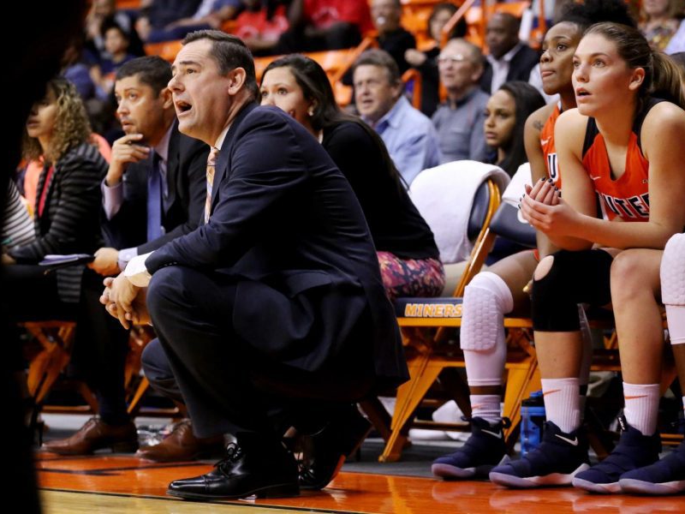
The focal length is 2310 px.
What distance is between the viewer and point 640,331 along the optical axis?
20.8 feet

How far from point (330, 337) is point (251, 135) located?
2.10ft

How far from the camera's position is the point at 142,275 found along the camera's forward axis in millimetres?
6254

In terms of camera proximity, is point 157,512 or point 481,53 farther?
point 481,53

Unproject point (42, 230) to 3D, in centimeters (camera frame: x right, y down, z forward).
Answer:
(-131, -11, 1006)

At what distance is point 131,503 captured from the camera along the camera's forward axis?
606 cm

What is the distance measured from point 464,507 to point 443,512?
0.57 ft

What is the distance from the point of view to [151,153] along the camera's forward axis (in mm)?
9432

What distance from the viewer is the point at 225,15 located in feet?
71.9

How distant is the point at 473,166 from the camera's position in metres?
9.22

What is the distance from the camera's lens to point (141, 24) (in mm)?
24141

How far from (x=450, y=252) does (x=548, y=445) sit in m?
2.82

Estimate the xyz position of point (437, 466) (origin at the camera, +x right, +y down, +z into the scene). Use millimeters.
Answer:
(292, 641, 7073)

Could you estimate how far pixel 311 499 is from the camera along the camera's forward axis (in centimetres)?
619

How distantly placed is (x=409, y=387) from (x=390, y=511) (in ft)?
9.16

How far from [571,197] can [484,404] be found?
73 centimetres

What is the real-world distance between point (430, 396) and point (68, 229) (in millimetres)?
1688

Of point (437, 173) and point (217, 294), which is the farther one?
point (437, 173)

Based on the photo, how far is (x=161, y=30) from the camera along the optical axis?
75.6ft

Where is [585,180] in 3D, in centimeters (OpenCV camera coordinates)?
(73, -23, 700)

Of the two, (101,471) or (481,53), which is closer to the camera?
(101,471)

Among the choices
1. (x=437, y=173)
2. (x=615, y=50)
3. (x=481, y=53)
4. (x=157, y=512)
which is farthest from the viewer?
(x=481, y=53)

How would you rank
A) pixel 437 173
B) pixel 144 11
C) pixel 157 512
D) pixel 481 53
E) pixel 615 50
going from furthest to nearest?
pixel 144 11
pixel 481 53
pixel 437 173
pixel 615 50
pixel 157 512
